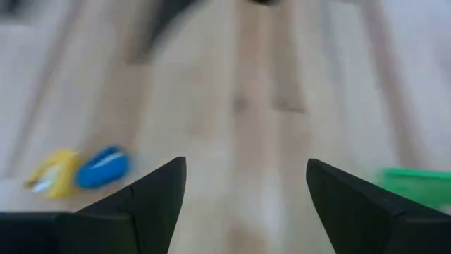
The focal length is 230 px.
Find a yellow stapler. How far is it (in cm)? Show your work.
Position in the image: (51, 180)
Endpoints: (44, 161), (74, 192)
Size in the image = sqrt((74 - 44)**2 + (192 - 161)**2) = 43 px
True size ~ 3.6 cm
Distance = focal length * true size / size in the image = 230 * 3.6 / 43 = 19.3 cm
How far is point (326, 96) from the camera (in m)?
0.26
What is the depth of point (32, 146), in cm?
19.9
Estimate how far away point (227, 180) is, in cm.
20.8
